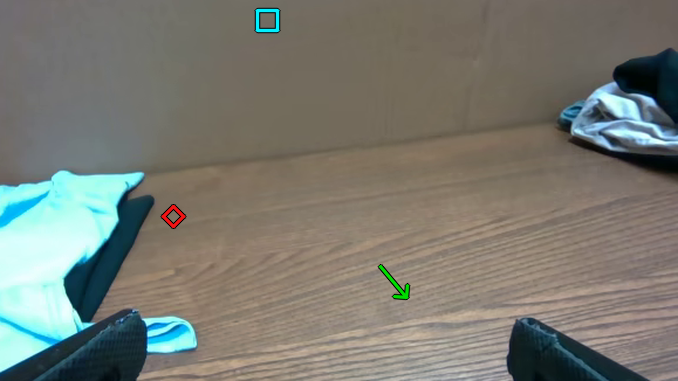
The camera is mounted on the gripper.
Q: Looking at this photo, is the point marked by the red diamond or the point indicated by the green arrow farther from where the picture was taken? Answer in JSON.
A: {"answer": "point marked by the red diamond"}
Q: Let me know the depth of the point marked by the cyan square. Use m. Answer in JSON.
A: {"answer_m": 0.508}
